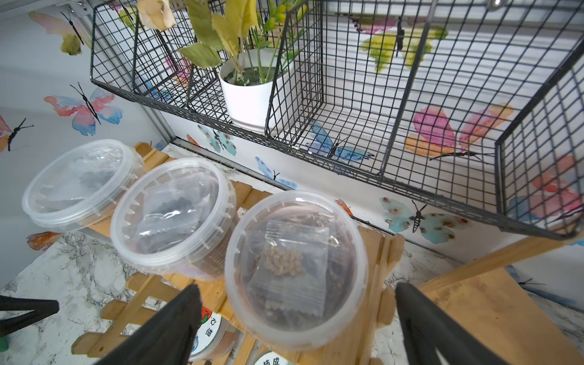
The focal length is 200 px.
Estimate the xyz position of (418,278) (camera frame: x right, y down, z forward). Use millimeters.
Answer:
(245, 177, 400)

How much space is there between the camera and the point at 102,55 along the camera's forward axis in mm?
529

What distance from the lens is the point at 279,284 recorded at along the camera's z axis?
0.316 feet

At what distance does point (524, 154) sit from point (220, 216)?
26.9 centimetres

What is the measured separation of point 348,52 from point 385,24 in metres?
0.061

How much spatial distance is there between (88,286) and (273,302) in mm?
586

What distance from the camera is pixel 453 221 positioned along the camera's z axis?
14.36 inches

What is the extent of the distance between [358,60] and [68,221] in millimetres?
329

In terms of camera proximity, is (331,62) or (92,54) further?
(92,54)

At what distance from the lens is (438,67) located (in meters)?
0.234

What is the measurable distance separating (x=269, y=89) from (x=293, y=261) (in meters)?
0.170

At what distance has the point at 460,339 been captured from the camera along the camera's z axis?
0.064m

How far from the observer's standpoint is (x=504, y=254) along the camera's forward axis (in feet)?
0.573

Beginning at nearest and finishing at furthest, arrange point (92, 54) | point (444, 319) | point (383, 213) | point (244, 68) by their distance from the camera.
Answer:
point (444, 319), point (244, 68), point (92, 54), point (383, 213)

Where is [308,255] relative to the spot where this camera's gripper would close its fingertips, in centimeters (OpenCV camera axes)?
(0.7, -1.6, 0.7)

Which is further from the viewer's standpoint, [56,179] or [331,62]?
[331,62]

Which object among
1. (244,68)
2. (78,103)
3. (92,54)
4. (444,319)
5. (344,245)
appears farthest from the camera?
(78,103)

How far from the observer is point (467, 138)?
0.271 meters

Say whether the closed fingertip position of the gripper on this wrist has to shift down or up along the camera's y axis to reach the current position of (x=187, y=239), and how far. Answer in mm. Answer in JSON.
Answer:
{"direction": "up", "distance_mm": 22}

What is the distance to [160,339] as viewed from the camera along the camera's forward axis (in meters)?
0.071

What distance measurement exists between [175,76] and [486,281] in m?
0.671

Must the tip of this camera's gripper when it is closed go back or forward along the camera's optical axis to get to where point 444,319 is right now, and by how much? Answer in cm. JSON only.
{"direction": "back", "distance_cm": 2.3}

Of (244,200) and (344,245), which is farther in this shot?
(244,200)

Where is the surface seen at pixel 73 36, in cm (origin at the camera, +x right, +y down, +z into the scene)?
(-52.1, -31.8, 48.2)

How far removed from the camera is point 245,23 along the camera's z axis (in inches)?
7.84

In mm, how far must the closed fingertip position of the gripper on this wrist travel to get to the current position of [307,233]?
29

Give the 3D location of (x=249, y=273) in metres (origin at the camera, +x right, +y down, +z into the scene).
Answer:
(-0.021, 0.042, 0.100)
